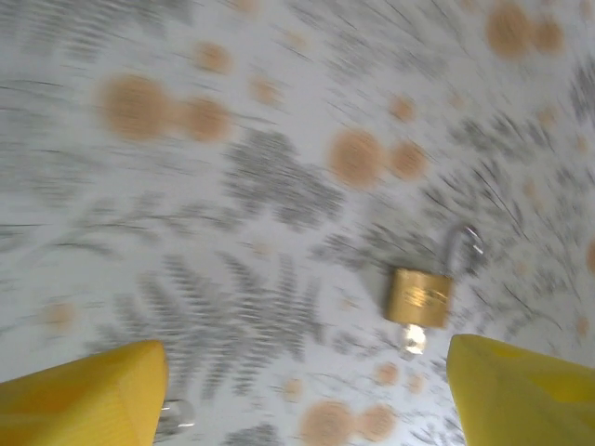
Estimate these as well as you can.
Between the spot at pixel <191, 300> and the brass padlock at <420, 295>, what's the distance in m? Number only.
0.158
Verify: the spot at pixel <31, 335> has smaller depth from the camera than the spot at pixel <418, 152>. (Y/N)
Y
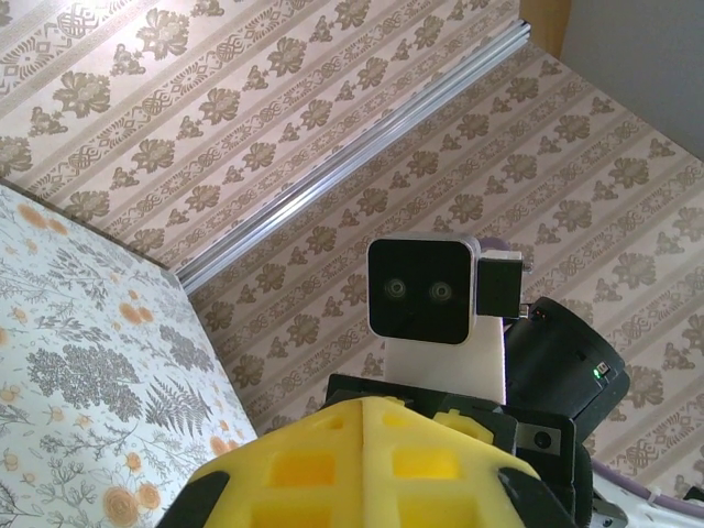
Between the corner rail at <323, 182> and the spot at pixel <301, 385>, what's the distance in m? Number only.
0.433
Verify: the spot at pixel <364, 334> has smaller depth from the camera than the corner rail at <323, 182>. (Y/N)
Y
